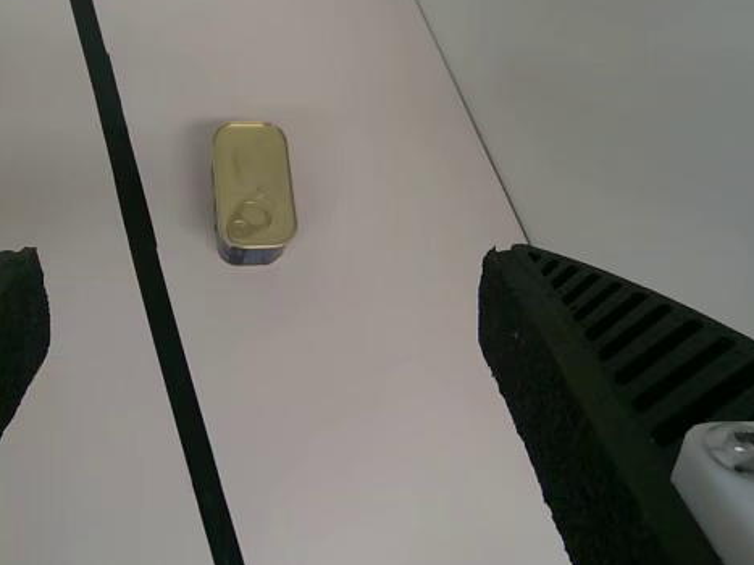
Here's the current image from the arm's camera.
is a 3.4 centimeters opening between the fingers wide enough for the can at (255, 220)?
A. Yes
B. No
B. No
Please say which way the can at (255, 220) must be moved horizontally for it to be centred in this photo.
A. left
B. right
B. right
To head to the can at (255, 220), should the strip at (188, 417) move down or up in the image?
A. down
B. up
B. up
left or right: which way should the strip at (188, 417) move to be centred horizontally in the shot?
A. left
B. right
B. right
